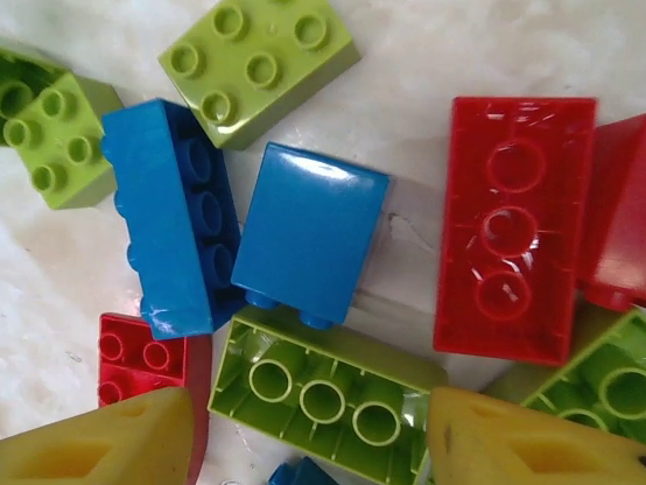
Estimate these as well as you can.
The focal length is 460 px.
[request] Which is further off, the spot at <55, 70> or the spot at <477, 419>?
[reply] The spot at <55, 70>.
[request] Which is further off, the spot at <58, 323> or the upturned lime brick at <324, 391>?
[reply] The spot at <58, 323>.
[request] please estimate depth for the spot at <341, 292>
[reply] About 0.115 m.
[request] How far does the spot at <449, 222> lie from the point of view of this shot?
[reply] About 0.114 m.
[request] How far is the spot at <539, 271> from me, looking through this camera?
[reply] About 0.112 m.
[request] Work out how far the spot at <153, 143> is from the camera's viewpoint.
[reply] About 0.121 m.
